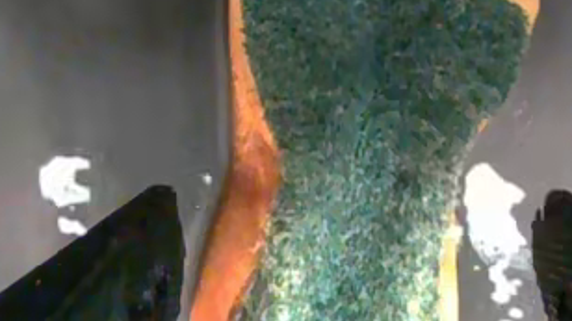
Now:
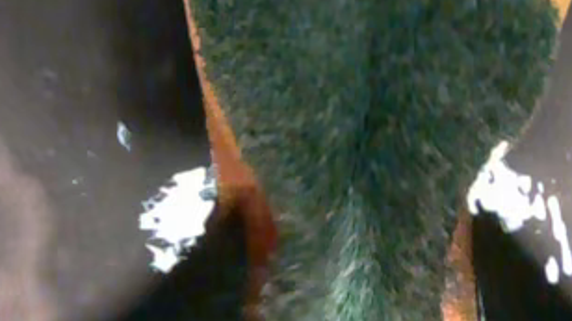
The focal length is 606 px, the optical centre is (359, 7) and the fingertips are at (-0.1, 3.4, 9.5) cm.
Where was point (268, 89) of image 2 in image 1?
[293, 65]
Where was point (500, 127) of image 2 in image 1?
[482, 107]
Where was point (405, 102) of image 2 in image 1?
[406, 89]
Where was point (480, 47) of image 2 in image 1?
[466, 43]
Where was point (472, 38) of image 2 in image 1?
[461, 36]
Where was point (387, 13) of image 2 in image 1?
[392, 17]
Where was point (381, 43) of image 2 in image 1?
[387, 42]
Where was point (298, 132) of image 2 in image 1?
[311, 103]
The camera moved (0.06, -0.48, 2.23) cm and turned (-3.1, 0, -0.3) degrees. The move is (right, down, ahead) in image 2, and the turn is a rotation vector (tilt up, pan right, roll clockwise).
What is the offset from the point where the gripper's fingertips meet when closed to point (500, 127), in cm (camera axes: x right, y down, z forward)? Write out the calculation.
Same point in image 1: (482, 107)
Lens distortion: small
Without the rotation = (482, 107) rotated by (3.1, 0, 0.3) degrees = (481, 74)
Parallax in y = 74 - 127 = -53 px
Pixels from centre = 74 - 7 = 67 px
Depth = (focal length · move down - pixels from centre · move ahead) / parallax = (606 · (-0.48) - 67 · 2.23) / (-53) = (-290.88 - 149.41) / (-53) = -440.29 / (-53) = 8.3 cm
Right of the camera = (x - centre x) · depth / focal length = (500 - 359) · 8.3 / 606 = 1.9 cm
Down from the camera = (y - centre y) · depth / focal length = (127 - 7) · 8.3 / 606 = 1.6 cm
From the fingertips = (right, down, depth) - fingertips = (1.9, 1.6, 8.3) - (-0.1, 3.4, 9.5) = (2.0, -1.8, -1.2) cm
Is that point where the fingertips would close? no
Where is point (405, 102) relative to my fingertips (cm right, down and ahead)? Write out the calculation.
Same point in image 1: (406, 89)
Lens distortion: small
Without the rotation = (406, 89) rotated by (3.1, 0, 0.3) degrees = (405, 56)
Parallax in y = 56 - 102 = -46 px
Pixels from centre = 56 - 7 = 49 px
Depth = (focal length · move down - pixels from centre · move ahead) / parallax = (606 · (-0.48) - 49 · 2.23) / (-46) = (-290.88 - 109.27) / (-46) = -400.15 / (-46) = 8.7 cm
Right of the camera = (x - centre x) · depth / focal length = (405 - 359) · 8.7 / 606 = 0.7 cm
Down from the camera = (y - centre y) · depth / focal length = (102 - 7) · 8.7 / 606 = 1.4 cm
From the fingertips = (right, down, depth) - fingertips = (0.7, 1.4, 8.7) - (-0.1, 3.4, 9.5) = (0.8, -2.0, -0.8) cm
Is that point where the fingertips would close? no
